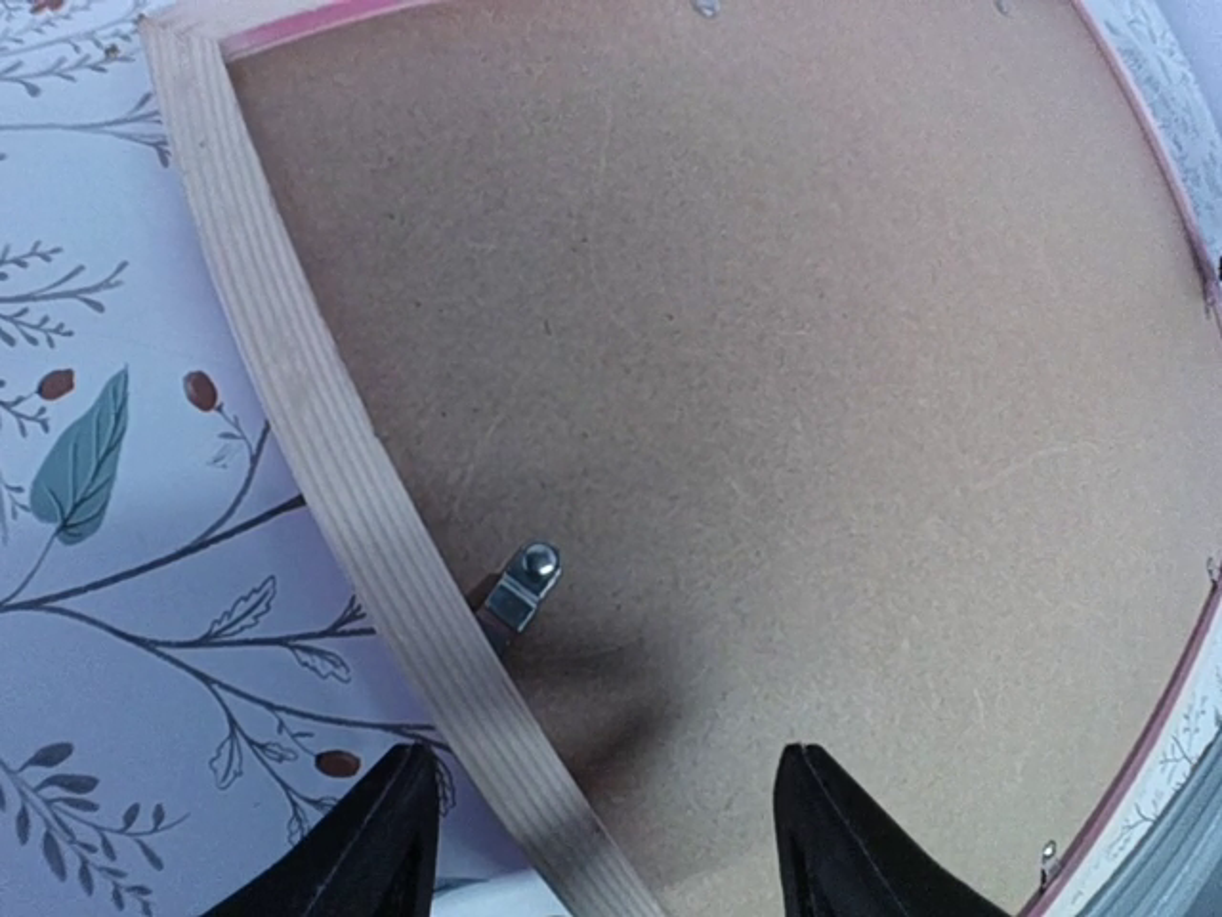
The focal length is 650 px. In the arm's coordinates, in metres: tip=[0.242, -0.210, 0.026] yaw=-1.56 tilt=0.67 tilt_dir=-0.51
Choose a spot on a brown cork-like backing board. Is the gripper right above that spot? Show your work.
Brown cork-like backing board: at (791, 310)
Where the gripper would land: (574, 747)
Offset right in the image ≈ 0.049 m
Offset up in the image ≈ 0.086 m
Image right, in the arm's axes = (cos(yaw), sin(yaw)) = (cos(-1.56), sin(-1.56)) = (0.011, -1.000)
Image up, in the arm's axes = (-sin(yaw), cos(yaw)) = (1.000, 0.011)
Move = offset right × image right + offset up × image up = 0.049 × (0.011, -1.000) + 0.086 × (1.000, 0.011) = (0.087, -0.048) m
Goal = tip + move = (0.242, -0.210) + (0.087, -0.048) = (0.329, -0.258) m
Distance to move = √(0.087² + (-0.048)²) = 0.099 m
Lined up (within 0.02 m)? 0.099 ≥ 0.02, so no
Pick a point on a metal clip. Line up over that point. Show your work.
Metal clip: at (506, 612)
Where the gripper would land: (574, 747)
Offset right in the image ≈ -0.012 m
Offset up in the image ≈ 0.026 m
Image right, in the arm's axes = (cos(yaw), sin(yaw)) = (cos(-1.56), sin(-1.56)) = (0.011, -1.000)
Image up, in the arm's axes = (-sin(yaw), cos(yaw)) = (1.000, 0.011)
Move = offset right × image right + offset up × image up = -0.012 × (0.011, -1.000) + 0.026 × (1.000, 0.011) = (0.026, 0.012) m
Goal = tip + move = (0.242, -0.210) + (0.026, 0.012) = (0.268, -0.198) m
Distance to move = √(0.026² + 0.012²) = 0.029 m
Lined up before the move (within 0.02 m)? 0.029 ≥ 0.02, so no
